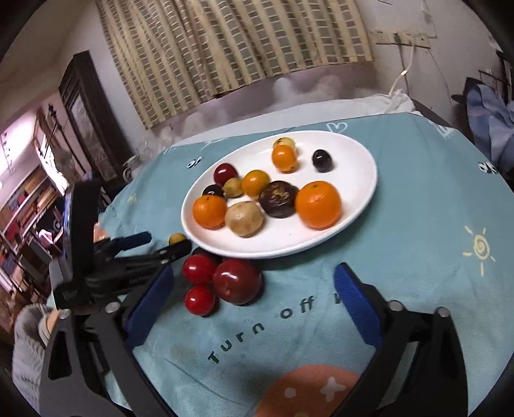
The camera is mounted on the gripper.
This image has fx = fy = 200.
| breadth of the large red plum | 4.2 cm. |
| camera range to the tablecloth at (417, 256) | 11.8 cm. |
